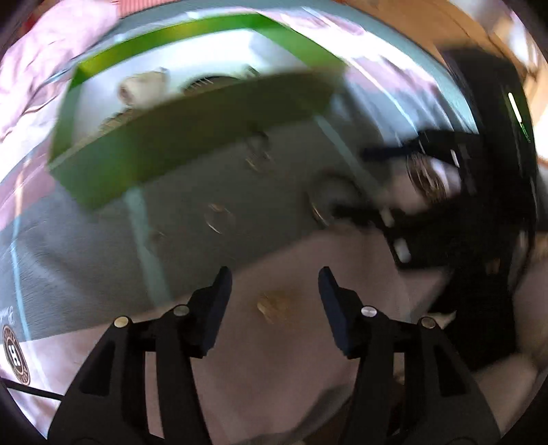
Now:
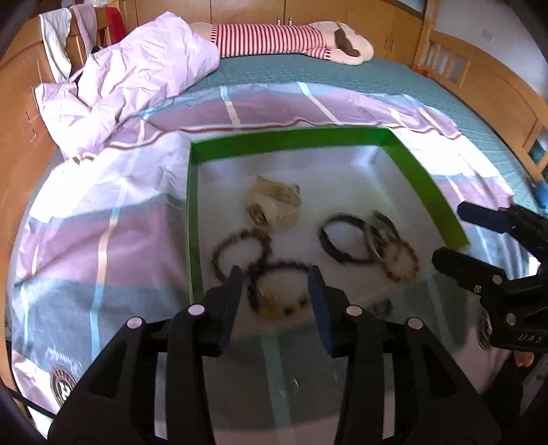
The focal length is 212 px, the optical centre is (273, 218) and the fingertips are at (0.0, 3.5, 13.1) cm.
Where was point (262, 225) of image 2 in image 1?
[130, 102]
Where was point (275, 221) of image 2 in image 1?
[141, 96]
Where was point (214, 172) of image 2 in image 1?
[97, 82]
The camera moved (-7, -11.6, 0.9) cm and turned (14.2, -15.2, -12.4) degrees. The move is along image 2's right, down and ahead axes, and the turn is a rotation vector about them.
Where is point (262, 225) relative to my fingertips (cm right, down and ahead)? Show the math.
Same point in image 1: (130, 102)
Lens distortion: too large to triangulate
Estimated depth ~ 22.8 cm
Right of the camera = (x - centre x) * depth / focal length = (262 - 273) * 22.8 / 212 = -1.2 cm
Down from the camera = (y - centre y) * depth / focal length = (225 - 218) * 22.8 / 212 = 0.8 cm
Offset = (right, down, depth) - fingertips = (-1.2, 0.8, 22.8) - (0.0, 3.5, 13.1) = (-1.2, -2.7, 9.7) cm
Is that point where the fingertips would close? no
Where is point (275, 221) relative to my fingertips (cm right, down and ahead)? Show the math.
Same point in image 1: (141, 96)
Lens distortion: too large to triangulate
Estimated depth ~ 21.7 cm
Right of the camera = (x - centre x) * depth / focal length = (275 - 273) * 21.7 / 212 = 0.2 cm
Down from the camera = (y - centre y) * depth / focal length = (221 - 218) * 21.7 / 212 = 0.3 cm
Offset = (right, down, depth) - fingertips = (0.2, 0.3, 21.7) - (0.0, 3.5, 13.1) = (0.2, -3.2, 8.6) cm
Is that point where the fingertips would close? no
